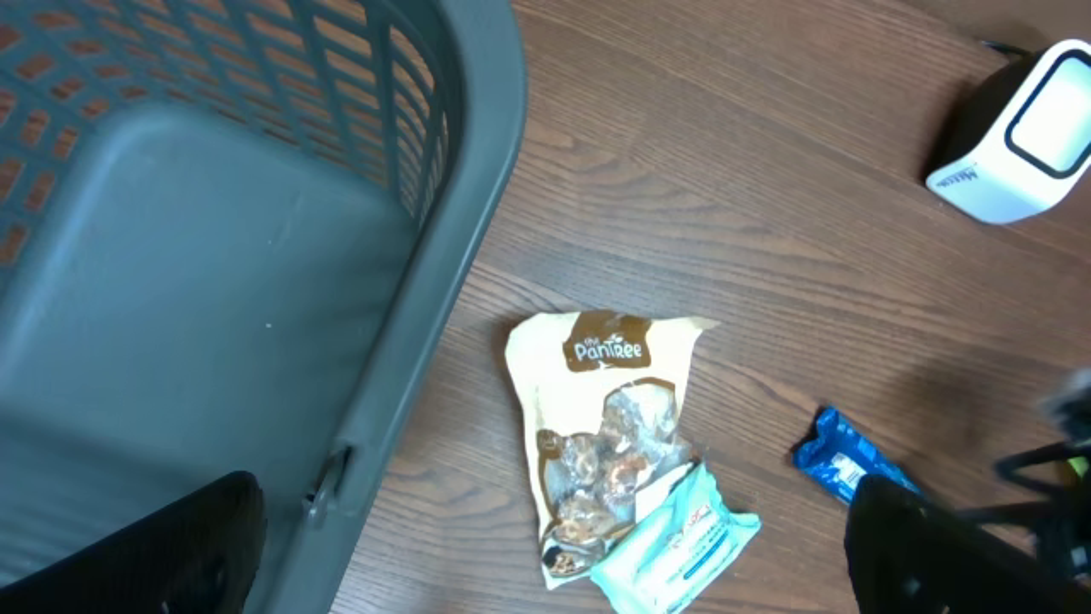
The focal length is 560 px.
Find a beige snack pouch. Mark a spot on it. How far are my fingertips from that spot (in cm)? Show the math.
Where the fingertips would meet: at (542, 505), depth: about 9.5 cm
Beige snack pouch: at (597, 360), depth: about 40.1 cm
Forward = object depth - fingertip depth = 40.1 - 9.5 = 30.6 cm
Right of the fingertips: about 3.6 cm
Down from the fingertips: about 0.4 cm
Distance = sqrt(forward^2 + right^2 + down^2) = sqrt(30.6^2 + 3.6^2 + 0.4^2) = 30.8 cm
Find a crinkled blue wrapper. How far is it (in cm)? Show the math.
Position in the image: (839, 457)
Edges: (832, 492), (874, 447)
Apparent span = sqrt((874 - 832)^2 + (492 - 447)^2) = 62 px
True span: about 5.1 cm
Distance from the camera = focal length * true span / apparent span = 560 * 5.1 / 62 = 46.1 cm
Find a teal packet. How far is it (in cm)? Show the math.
Position in the image: (687, 539)
Edges: (643, 520), (707, 584)
Apparent span = sqrt((707 - 643)^2 + (584 - 520)^2) = 91 px
True span: about 6.9 cm
Distance from the camera = focal length * true span / apparent span = 560 * 6.9 / 91 = 42.5 cm
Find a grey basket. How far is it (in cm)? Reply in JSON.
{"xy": [259, 145], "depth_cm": 38.9}
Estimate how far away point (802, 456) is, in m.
0.461
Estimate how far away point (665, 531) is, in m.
0.414
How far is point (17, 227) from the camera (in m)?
0.341
